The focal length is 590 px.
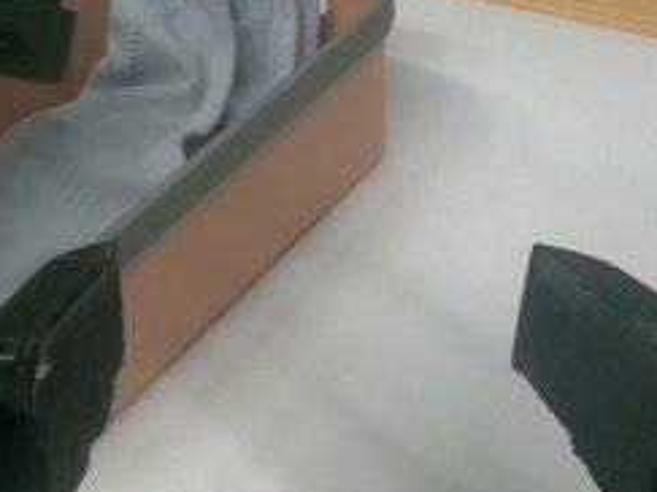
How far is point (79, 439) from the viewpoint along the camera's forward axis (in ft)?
0.243

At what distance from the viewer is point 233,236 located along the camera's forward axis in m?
0.231

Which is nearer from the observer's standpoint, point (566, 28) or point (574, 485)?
point (574, 485)

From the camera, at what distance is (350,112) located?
0.254 m

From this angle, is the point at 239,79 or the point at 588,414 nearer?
the point at 588,414

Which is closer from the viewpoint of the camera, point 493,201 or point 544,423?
point 544,423

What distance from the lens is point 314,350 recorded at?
0.242 meters

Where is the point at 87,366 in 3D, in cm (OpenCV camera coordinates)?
(-3.3, 1.6, 7.7)

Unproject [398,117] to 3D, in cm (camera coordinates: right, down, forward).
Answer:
(3.6, -6.8, 31.9)

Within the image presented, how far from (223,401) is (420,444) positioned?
0.256 feet

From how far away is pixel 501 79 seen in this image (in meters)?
0.323

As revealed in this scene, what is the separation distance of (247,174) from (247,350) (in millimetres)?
77

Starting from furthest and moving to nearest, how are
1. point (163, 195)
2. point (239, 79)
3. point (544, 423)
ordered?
point (239, 79)
point (544, 423)
point (163, 195)

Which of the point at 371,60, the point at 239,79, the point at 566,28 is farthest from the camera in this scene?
the point at 566,28

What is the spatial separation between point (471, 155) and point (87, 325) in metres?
0.246

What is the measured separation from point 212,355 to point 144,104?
0.391 ft

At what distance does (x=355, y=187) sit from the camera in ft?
0.962

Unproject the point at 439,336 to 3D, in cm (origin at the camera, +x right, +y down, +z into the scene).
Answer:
(4.3, 3.6, 23.8)

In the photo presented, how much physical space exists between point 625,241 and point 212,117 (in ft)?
0.602

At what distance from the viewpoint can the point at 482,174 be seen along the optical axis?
286 mm

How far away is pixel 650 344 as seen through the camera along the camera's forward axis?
0.073 m

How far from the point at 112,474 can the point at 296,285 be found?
10.9 cm

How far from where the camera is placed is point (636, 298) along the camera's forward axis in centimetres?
8.1
